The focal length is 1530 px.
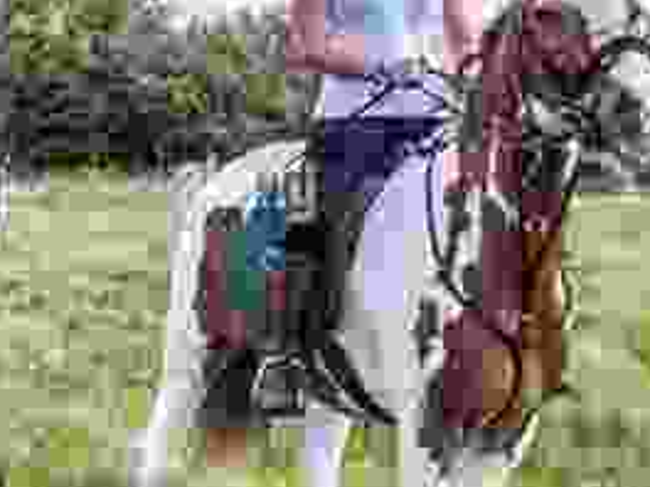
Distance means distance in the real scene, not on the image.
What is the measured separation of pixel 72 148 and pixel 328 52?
4283 millimetres

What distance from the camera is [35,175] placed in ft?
29.1

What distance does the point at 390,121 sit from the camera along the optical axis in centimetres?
453

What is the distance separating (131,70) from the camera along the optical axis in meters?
8.77

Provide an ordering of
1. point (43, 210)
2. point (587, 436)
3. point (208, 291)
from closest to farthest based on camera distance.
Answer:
point (208, 291)
point (587, 436)
point (43, 210)

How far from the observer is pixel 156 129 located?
8.14 meters

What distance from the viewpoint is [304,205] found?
4.78 meters

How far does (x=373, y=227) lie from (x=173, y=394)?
146 cm

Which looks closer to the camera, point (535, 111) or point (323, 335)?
point (535, 111)

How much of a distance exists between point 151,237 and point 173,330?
5.03 metres

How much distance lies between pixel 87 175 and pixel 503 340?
4.67 meters

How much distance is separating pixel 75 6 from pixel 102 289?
2001 millimetres

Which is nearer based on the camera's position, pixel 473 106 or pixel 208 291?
pixel 473 106

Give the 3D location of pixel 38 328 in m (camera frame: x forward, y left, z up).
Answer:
(9.28, 1.76, -0.52)

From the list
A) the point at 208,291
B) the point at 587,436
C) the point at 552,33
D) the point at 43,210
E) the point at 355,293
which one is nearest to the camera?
the point at 552,33

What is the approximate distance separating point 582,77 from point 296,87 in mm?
3014

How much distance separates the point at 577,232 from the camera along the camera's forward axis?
41.5 feet

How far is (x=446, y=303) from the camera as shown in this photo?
4230mm

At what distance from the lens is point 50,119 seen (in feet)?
29.4

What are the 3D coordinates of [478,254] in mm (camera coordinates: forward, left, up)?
(4176, -417, -30)

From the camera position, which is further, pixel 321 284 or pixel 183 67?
pixel 183 67

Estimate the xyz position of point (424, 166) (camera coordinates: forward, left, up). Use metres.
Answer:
(4.40, -0.28, 0.22)

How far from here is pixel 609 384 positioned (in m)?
7.82
